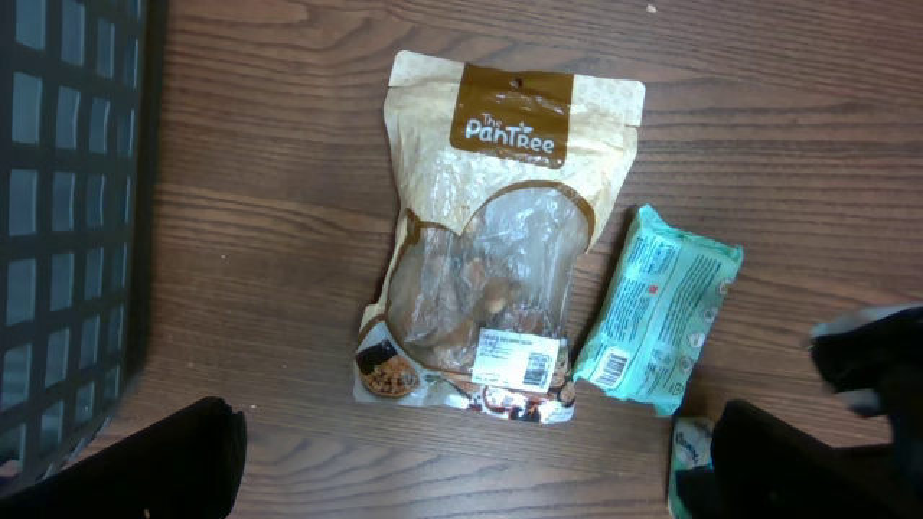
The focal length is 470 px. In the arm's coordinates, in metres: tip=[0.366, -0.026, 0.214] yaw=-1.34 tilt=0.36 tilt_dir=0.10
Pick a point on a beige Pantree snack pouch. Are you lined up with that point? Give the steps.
Beige Pantree snack pouch: pixel (514, 142)
Where the gripper would land: (447, 282)
Offset right in the picture ≈ 0.040 m
Offset up in the picture ≈ 0.085 m
Picture right, in the arm's axes = (cos(yaw), sin(yaw)) = (cos(-1.34), sin(-1.34)) = (0.229, -0.973)
Picture up, in the arm's axes = (-sin(yaw), cos(yaw)) = (0.973, 0.229)
Move = offset right × picture right + offset up × picture up = 0.040 × (0.229, -0.973) + 0.085 × (0.973, 0.229) = (0.092, -0.019) m
Goal = tip + move = (0.366, -0.026) + (0.092, -0.019) = (0.458, -0.045) m
Distance to move = √(0.092² + (-0.019)²) = 0.094 m
Lined up (within 0.02 m)? 0.094 ≥ 0.02, so no
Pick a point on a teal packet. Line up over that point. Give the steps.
Teal packet: pixel (678, 268)
Where the gripper would land: (447, 282)
Offset right in the picture ≈ 0.144 m
Offset up in the picture ≈ 0.009 m
Picture right, in the arm's axes = (cos(yaw), sin(yaw)) = (cos(-1.34), sin(-1.34)) = (0.229, -0.973)
Picture up, in the arm's axes = (-sin(yaw), cos(yaw)) = (0.973, 0.229)
Move = offset right × picture right + offset up × picture up = 0.144 × (0.229, -0.973) + 0.009 × (0.973, 0.229) = (0.042, -0.138) m
Goal = tip + move = (0.366, -0.026) + (0.042, -0.138) = (0.408, -0.164) m
Distance to move = √(0.042² + (-0.138)²) = 0.144 m
Lined up already (within 0.02 m)? 0.144 ≥ 0.02, so no
